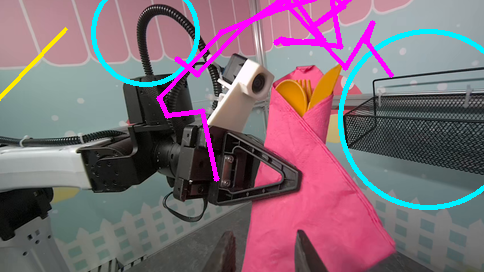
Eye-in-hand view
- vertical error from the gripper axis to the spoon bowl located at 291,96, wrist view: up: 1.6 inches
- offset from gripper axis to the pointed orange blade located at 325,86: right: 2.0 inches, up: 2.0 inches
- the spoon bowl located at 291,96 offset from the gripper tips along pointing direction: 4.1 inches
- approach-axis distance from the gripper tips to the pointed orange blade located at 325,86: 3.7 inches
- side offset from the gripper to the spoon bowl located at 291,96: right: 1.0 inches
